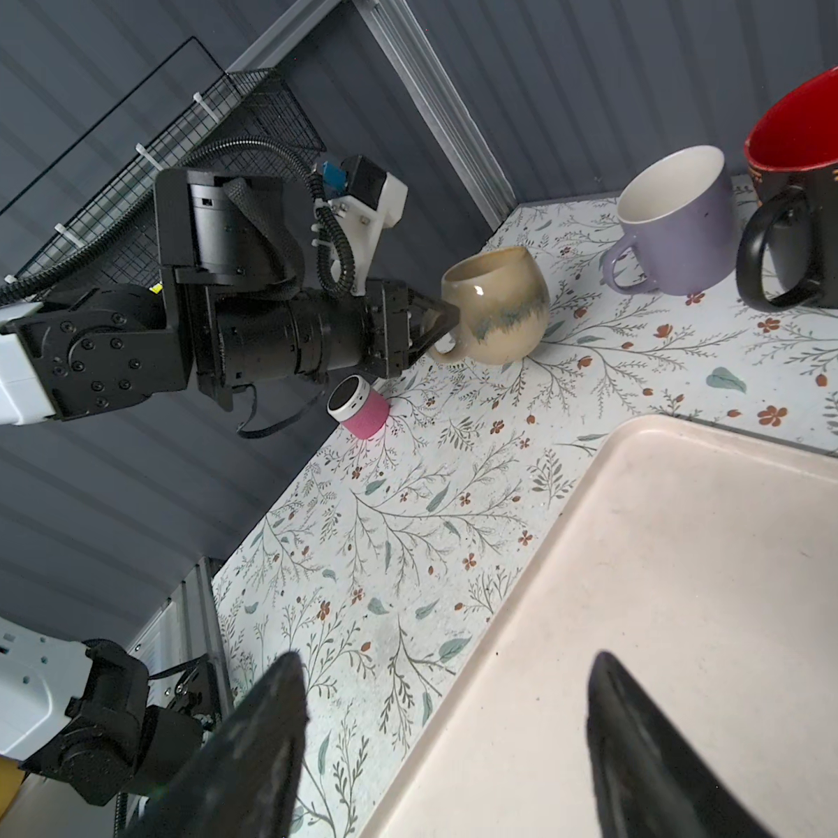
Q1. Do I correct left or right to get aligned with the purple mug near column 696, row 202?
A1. right

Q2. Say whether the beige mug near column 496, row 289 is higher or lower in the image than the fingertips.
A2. Higher.

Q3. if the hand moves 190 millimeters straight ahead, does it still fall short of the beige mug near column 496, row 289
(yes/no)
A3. Yes.

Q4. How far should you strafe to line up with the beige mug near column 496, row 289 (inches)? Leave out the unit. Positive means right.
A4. +1.4

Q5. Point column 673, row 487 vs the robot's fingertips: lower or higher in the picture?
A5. Higher.

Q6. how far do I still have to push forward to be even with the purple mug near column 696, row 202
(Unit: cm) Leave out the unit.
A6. 32.8

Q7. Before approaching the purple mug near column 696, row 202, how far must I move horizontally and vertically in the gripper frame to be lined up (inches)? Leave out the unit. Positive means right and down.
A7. [+7.3, -2.4]

